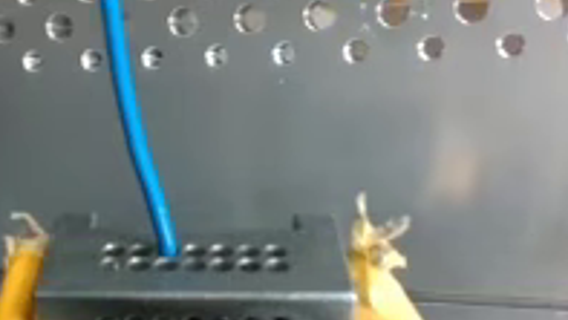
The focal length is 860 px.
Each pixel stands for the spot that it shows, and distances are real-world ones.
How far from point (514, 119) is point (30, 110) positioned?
14.4 centimetres

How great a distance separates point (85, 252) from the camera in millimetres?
120

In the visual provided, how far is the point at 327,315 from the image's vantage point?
0.368ft

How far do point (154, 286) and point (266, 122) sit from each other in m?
0.145

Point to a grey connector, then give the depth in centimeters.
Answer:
(188, 283), 11.3 centimeters

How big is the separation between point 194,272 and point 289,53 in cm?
14.3

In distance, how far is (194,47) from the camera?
255 mm

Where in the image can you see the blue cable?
(122, 50)

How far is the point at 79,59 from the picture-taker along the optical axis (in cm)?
26.3

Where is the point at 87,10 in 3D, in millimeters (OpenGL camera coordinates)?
(-59, 45, -260)

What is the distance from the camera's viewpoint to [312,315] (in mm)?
112

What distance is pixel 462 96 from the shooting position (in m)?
0.242

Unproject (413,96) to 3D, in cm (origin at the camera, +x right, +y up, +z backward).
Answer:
(3.5, 1.7, -24.5)

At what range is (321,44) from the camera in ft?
0.813

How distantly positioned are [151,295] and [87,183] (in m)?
0.165

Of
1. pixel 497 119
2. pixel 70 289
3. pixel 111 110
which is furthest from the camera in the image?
pixel 111 110

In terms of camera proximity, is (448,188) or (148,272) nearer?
(148,272)

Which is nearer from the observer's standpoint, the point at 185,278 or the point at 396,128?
the point at 185,278

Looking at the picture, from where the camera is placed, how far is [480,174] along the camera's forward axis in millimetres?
244
